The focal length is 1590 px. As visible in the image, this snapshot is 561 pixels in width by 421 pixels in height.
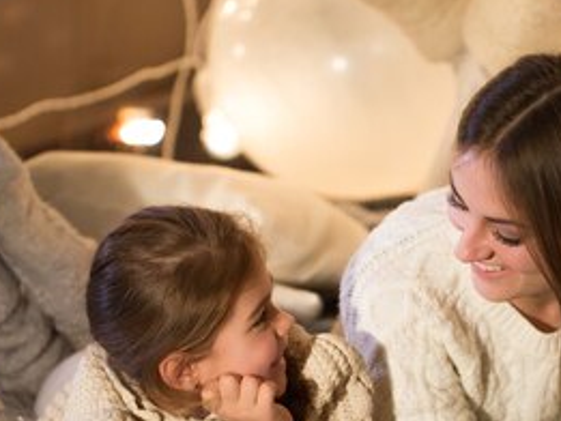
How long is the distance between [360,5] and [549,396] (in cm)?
124

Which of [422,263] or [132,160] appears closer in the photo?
[422,263]

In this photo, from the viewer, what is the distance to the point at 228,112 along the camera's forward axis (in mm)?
2904

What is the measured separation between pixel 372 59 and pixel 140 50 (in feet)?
4.20

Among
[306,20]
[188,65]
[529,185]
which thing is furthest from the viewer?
[188,65]

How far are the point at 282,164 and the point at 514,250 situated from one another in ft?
4.50

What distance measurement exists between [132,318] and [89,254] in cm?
64

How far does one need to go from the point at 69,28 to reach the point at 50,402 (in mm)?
2046

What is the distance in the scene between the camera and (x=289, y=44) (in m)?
2.79

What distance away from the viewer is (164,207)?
5.60ft

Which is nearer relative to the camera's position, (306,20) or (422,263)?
(422,263)

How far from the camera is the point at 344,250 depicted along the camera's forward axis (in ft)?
7.86

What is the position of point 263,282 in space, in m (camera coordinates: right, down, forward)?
(-0.02, 0.08, 1.67)

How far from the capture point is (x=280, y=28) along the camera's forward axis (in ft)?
9.19

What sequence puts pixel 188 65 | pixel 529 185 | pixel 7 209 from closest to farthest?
pixel 529 185
pixel 7 209
pixel 188 65

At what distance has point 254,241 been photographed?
5.56 feet

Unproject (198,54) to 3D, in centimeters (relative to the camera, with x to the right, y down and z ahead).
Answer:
(-19, -37, 382)

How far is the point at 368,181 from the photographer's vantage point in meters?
2.88

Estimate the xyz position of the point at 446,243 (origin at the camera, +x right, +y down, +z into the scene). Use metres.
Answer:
(0.18, 0.04, 1.70)

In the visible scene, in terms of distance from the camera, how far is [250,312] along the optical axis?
5.39ft

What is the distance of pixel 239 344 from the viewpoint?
1632 millimetres

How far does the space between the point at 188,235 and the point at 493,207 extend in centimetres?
32
